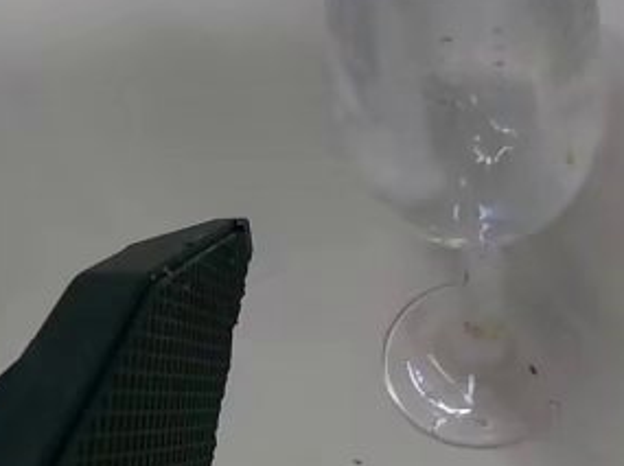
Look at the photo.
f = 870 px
Prompt: Compared with pixel (110,333), is pixel (397,82) closer to the camera?
Response: no

Prompt: Compared with pixel (469,60), is pixel (145,383) closer to the camera?
Response: yes

Prompt: Camera-to-pixel (522,180) range (inches)? Roughly is fine. Spell it out.
Response: eight inches

